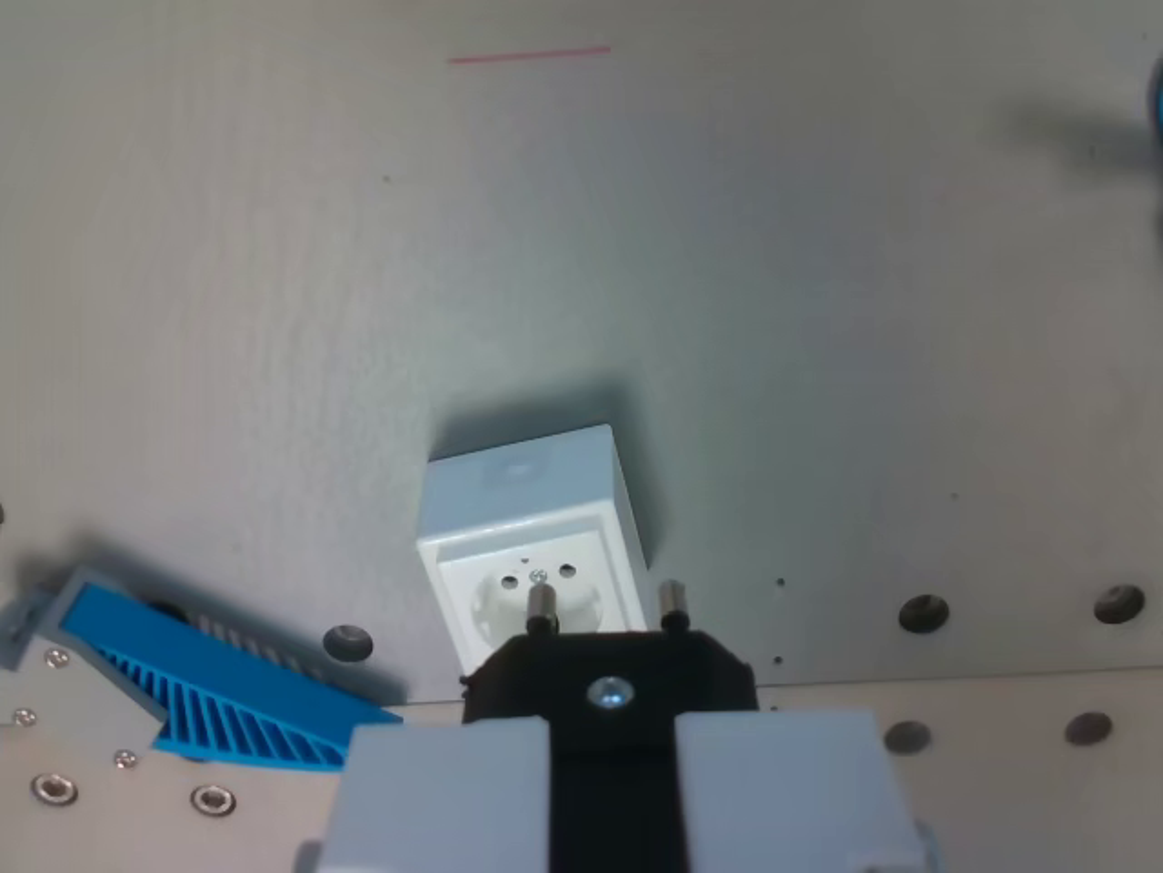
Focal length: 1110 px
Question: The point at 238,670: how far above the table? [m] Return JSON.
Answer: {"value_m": 0.018}

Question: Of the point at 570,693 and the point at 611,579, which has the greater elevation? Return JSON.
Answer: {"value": "point at 570,693"}

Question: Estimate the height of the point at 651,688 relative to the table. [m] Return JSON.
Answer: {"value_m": 0.225}

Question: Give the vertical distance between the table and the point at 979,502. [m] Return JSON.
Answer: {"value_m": 0.000}

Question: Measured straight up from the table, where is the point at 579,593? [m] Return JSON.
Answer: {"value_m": 0.036}

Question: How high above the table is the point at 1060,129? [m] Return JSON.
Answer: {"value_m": 0.000}

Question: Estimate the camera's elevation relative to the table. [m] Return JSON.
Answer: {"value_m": 0.313}

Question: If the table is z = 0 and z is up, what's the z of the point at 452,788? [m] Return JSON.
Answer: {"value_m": 0.240}

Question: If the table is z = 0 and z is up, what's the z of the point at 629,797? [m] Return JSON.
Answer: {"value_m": 0.239}

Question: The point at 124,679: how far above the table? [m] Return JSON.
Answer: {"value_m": 0.031}

